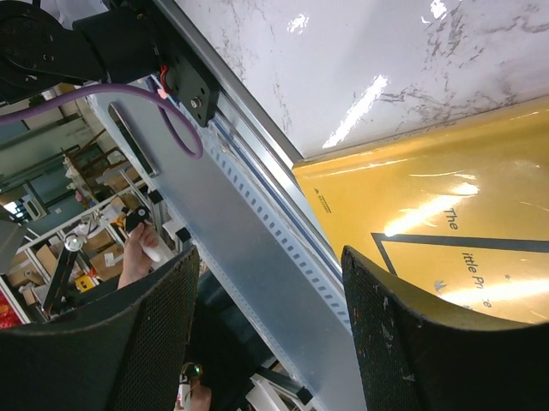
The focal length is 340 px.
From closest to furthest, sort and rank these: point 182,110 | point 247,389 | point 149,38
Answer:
point 149,38 < point 182,110 < point 247,389

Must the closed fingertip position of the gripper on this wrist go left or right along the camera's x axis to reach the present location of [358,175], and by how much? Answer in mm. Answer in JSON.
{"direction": "right", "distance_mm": 53}

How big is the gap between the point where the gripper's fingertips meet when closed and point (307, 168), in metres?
0.105

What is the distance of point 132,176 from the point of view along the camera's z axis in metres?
3.534

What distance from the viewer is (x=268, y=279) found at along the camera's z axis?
0.486 m

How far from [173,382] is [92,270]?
140.44 inches

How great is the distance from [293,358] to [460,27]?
62.0 centimetres

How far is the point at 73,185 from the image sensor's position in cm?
425.8

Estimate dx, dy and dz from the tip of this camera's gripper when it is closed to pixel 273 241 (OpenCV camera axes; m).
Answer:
(0.002, 0.021, 0.246)

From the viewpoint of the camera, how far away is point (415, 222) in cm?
18.5

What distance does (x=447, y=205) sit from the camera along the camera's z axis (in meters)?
0.163

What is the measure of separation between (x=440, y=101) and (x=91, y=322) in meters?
0.160

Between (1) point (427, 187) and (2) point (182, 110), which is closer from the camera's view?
(1) point (427, 187)

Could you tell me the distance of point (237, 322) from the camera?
0.980 metres

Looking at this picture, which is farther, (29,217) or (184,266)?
(29,217)

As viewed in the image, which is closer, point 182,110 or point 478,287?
point 478,287

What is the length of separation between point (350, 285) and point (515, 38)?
109 millimetres

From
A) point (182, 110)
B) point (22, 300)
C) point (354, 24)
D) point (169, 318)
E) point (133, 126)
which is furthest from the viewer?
point (22, 300)

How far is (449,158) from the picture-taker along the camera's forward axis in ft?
0.486

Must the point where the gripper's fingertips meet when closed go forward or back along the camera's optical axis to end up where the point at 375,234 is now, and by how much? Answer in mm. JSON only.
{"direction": "forward", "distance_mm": 70}

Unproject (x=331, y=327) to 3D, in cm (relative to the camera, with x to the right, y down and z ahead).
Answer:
(7.1, 14.6, 40.3)

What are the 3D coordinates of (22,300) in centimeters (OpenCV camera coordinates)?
(-224.8, 84.5, 298.4)

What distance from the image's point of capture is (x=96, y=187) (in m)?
4.124

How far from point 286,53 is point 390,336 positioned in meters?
0.184

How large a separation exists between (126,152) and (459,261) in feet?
2.550

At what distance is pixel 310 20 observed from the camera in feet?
0.606

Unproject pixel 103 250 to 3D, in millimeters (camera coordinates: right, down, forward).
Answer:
(-1685, 440, 3318)
